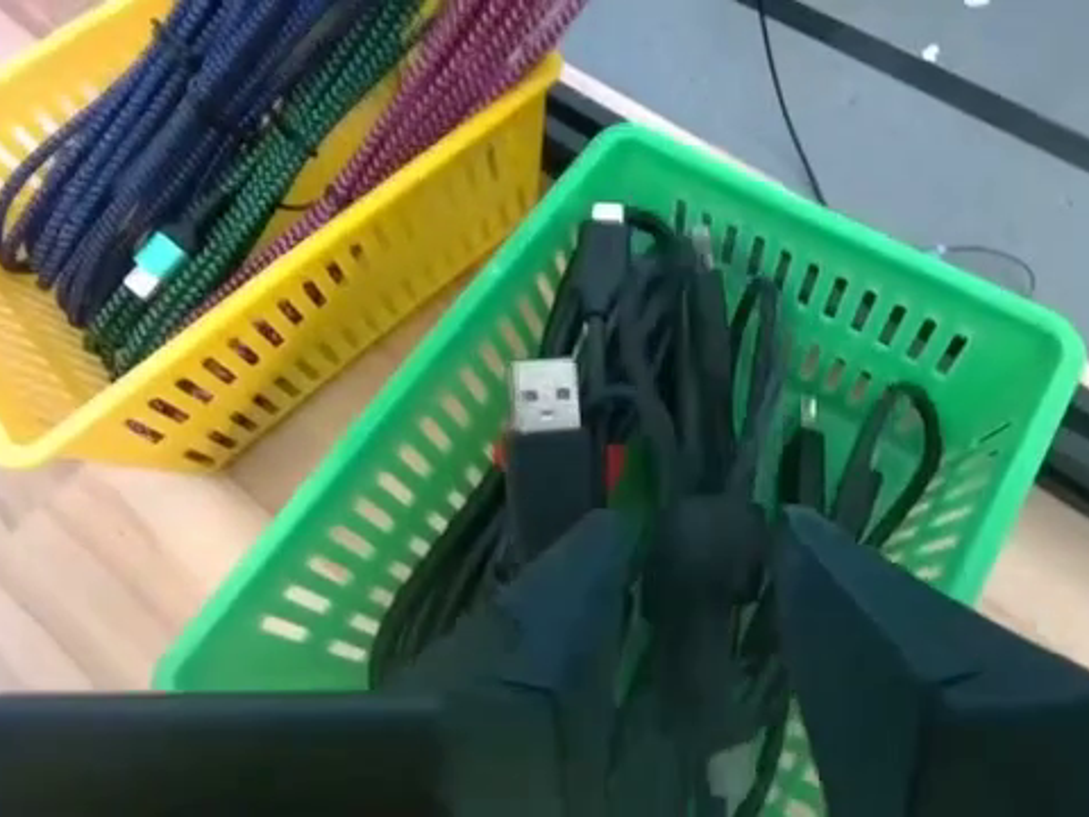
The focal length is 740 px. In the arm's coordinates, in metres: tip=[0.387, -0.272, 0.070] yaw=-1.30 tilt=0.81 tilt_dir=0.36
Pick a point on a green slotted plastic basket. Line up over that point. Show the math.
Green slotted plastic basket: pixel (944, 341)
Spot straight below the gripper: (702, 576)
Gap right in the image ≈ 0.056 m
Gap up in the image ≈ 0.055 m
Image right, in the arm's axes = (cos(yaw), sin(yaw)) = (cos(-1.30), sin(-1.30)) = (0.267, -0.964)
Image up, in the arm's axes = (-sin(yaw), cos(yaw)) = (0.964, 0.267)
Move = gap right × image right + gap up × image up = 0.056 × (0.267, -0.964) + 0.055 × (0.964, 0.267) = (0.068, -0.039) m
Target = tip + move = (0.387, -0.272) + (0.068, -0.039) = (0.455, -0.311) m
Distance to move = √(0.068² + (-0.039)²) = 0.078 m
Lined up before moving (within 0.02 m)? 0.078 ≥ 0.02, so no
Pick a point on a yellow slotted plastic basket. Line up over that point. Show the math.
Yellow slotted plastic basket: pixel (252, 341)
Spot straight below the gripper: (702, 576)
Gap right in the image ≈ -0.102 m
Gap up in the image ≈ 0.057 m
Image right, in the arm's axes = (cos(yaw), sin(yaw)) = (cos(-1.30), sin(-1.30)) = (0.267, -0.964)
Image up, in the arm's axes = (-sin(yaw), cos(yaw)) = (0.964, 0.267)
Move = gap right × image right + gap up × image up = -0.102 × (0.267, -0.964) + 0.057 × (0.964, 0.267) = (0.028, 0.114) m
Target = tip + move = (0.387, -0.272) + (0.028, 0.114) = (0.415, -0.158) m
Distance to move = √(0.028² + 0.114²) = 0.117 m
Lined up before moving (within 0.02 m)? 0.117 ≥ 0.02, so no
